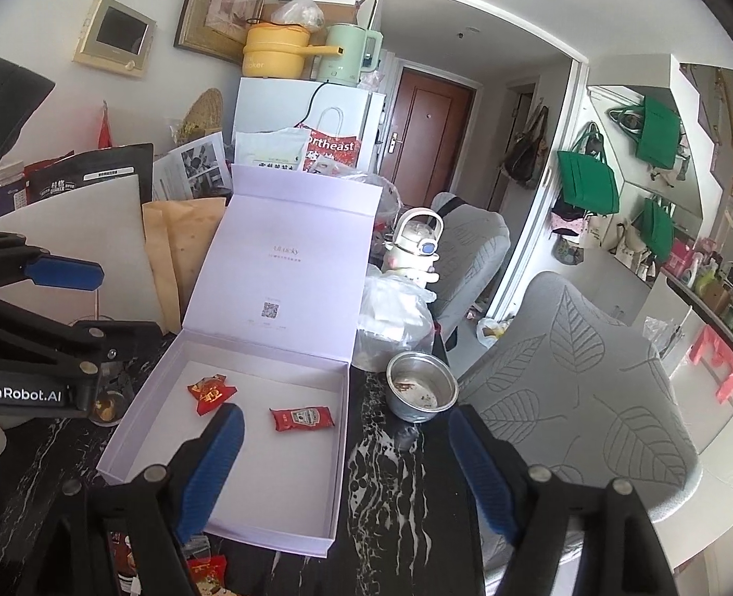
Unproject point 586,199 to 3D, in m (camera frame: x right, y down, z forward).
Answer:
(1.253, -0.579, 1.443)

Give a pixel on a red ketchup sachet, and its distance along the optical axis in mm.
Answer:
(302,419), 355 mm

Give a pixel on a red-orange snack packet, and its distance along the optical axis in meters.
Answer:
(210,391), 0.315 meters

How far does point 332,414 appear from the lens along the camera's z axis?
0.38m

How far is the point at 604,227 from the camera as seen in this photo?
5.690 feet

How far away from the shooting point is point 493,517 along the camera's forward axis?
7.0cm

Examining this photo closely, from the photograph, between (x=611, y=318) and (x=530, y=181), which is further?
(x=530, y=181)

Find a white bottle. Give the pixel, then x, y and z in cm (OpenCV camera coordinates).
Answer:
(413, 244), at (8.8, -9.9, 58.6)

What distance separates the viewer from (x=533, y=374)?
17.97 inches

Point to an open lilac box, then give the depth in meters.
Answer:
(340,460), 0.275 meters

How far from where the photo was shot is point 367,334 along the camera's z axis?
0.41 meters

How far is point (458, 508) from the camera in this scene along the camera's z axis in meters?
0.30

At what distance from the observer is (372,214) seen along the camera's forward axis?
1.556 feet

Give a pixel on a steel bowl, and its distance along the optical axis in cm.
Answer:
(421, 386), 44.8 cm

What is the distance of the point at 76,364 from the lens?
0.234 feet

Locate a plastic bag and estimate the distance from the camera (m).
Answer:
(392,320), 0.423 m

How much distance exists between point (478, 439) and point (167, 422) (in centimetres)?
35.1

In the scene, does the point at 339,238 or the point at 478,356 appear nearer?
the point at 339,238

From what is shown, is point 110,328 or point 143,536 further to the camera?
point 110,328

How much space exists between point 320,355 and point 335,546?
0.733ft

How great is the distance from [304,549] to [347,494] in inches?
3.29

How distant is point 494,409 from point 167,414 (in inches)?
19.19

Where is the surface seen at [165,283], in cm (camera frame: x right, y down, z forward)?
(-28.3, -2.5, 38.9)
